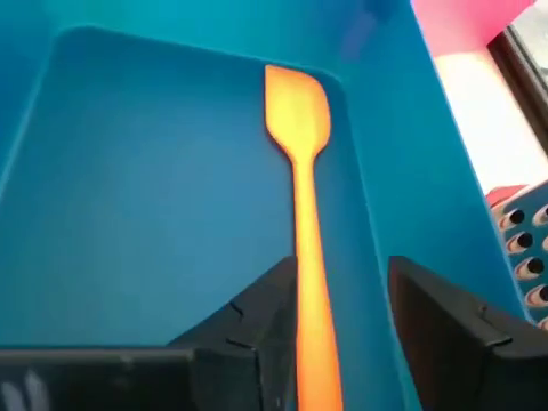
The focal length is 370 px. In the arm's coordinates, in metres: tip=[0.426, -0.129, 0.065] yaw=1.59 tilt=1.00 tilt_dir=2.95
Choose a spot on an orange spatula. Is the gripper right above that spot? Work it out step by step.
Orange spatula: pixel (303, 206)
Going straight down, the gripper lands at: (289, 329)
Error right in the picture ≈ 0.002 m
Error up in the picture ≈ 0.058 m
Picture right, in the arm's axes = (cos(yaw), sin(yaw)) = (cos(1.59), sin(1.59)) = (-0.019, 1.000)
Picture up, in the arm's axes = (-sin(yaw), cos(yaw)) = (-1.000, -0.019)
Move = error right · picture right + error up · picture up = 0.002 · (-0.019, 1.000) + 0.058 · (-1.000, -0.019) = (-0.058, 0.001) m
Target = tip + move = (0.426, -0.129) + (-0.058, 0.001) = (0.368, -0.128) m
Length of the move = √((-0.058)² + 0.001²) = 0.058 m
Lined up (within 0.02 m)? 0.058 ≥ 0.02, so no
